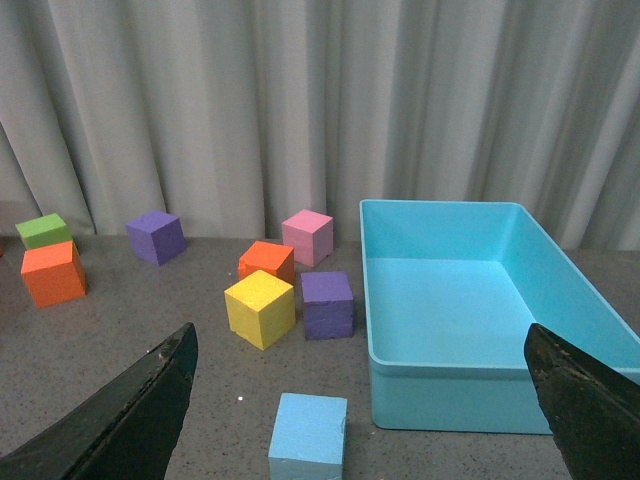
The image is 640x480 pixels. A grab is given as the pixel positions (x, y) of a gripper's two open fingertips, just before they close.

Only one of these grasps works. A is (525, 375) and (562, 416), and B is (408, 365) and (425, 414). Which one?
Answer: B

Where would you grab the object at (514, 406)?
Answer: [[349, 356], [386, 353]]

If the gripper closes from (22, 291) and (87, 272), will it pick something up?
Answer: Yes

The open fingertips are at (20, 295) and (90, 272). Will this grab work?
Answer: Yes

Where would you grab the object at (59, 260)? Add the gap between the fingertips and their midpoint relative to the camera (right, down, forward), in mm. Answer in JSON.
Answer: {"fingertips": [[20, 283], [89, 265]], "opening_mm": 86, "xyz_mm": [-375, 42, 561]}

